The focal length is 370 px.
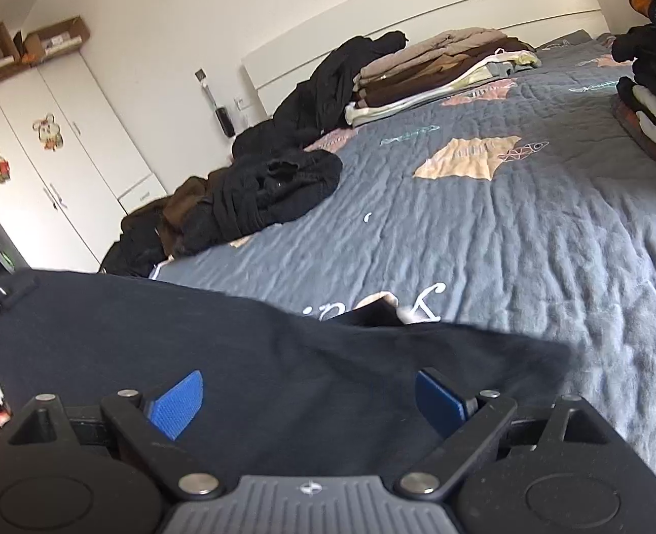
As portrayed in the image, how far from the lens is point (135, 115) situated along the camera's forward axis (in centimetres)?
227.5

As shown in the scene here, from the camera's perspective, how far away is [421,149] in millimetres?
838

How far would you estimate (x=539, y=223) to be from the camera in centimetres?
42.2

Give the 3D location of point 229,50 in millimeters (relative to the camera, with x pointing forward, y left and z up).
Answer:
(1809, 528, 1213)

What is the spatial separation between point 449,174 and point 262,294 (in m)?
0.40

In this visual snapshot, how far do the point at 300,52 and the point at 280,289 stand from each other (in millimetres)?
1525

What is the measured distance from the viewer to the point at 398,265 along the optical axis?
50.0cm

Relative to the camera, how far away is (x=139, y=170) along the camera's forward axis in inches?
95.88

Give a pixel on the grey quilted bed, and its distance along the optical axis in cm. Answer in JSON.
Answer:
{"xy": [541, 247], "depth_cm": 38.8}

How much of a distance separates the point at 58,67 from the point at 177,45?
0.99 metres

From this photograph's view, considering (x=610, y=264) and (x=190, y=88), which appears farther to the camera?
(x=190, y=88)

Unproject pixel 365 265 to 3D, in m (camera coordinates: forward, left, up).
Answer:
(0.542, -0.054, 0.002)

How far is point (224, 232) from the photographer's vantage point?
879mm

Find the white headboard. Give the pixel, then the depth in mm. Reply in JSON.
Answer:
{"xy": [414, 8], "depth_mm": 1347}

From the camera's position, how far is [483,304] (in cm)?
37.0

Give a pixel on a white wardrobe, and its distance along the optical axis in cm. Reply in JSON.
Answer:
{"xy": [44, 171], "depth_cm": 179.8}

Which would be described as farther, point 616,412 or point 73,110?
point 73,110

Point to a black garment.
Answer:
[262,364]

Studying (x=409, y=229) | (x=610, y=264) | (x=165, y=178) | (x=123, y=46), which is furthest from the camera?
(x=165, y=178)

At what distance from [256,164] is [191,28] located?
5.007 ft

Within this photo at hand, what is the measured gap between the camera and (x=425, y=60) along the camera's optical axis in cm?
115.0
